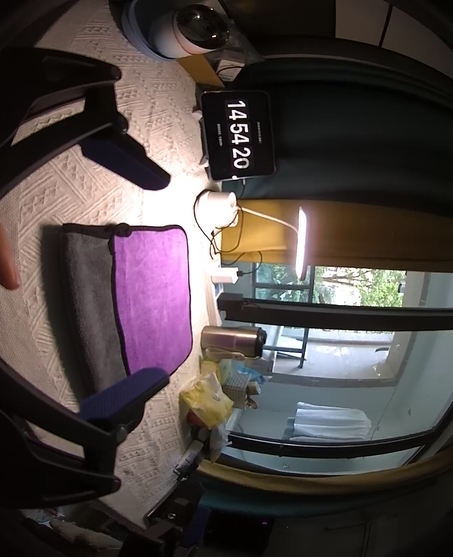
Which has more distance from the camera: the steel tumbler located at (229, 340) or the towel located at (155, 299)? The steel tumbler, I'd say.
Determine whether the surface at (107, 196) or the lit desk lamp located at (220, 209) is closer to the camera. The nearer one is the surface at (107, 196).
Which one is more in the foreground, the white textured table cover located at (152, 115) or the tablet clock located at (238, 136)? The closer one is the white textured table cover.
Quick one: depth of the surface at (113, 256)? It's about 253mm away.
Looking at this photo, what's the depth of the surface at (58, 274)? Maybe 182mm.
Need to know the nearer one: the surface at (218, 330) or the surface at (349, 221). The surface at (349, 221), by the look of it.
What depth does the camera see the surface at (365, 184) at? Close to 420mm.
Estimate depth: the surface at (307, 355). That's 2474mm.
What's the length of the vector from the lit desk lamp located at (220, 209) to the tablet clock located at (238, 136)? Straight line: 204mm.
